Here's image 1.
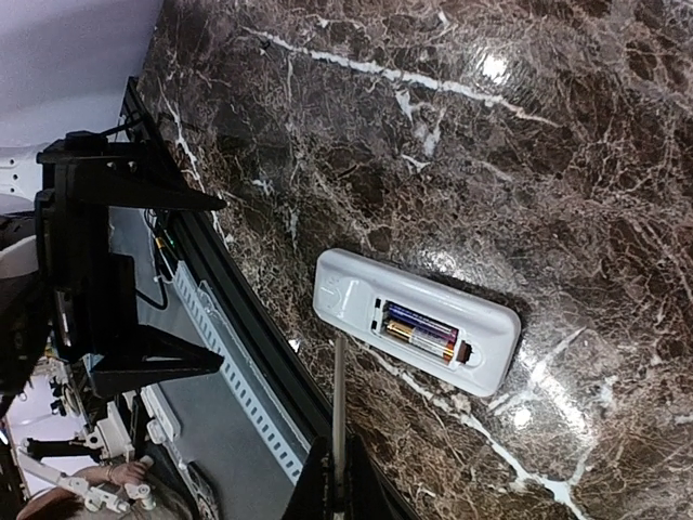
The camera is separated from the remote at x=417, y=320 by 19.0 centimeters.
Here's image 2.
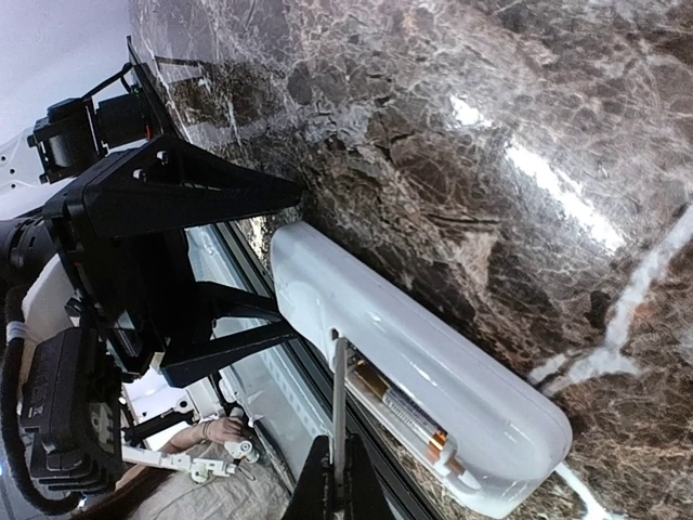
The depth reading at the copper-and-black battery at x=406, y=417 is 10.3 centimeters.
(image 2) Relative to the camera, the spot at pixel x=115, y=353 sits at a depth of 15.1 centimeters.
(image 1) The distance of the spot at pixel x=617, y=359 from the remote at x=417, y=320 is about 10.7 centimeters.
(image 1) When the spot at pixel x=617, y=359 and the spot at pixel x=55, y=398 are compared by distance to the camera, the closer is the spot at pixel x=617, y=359.
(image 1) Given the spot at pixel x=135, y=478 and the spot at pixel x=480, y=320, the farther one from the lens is the spot at pixel x=135, y=478.
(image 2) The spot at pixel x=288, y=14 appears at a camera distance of 11.0 centimeters.
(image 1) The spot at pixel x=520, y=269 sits 16.8 centimeters from the camera.
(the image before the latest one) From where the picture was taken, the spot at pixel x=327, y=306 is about 23.0 centimeters away.
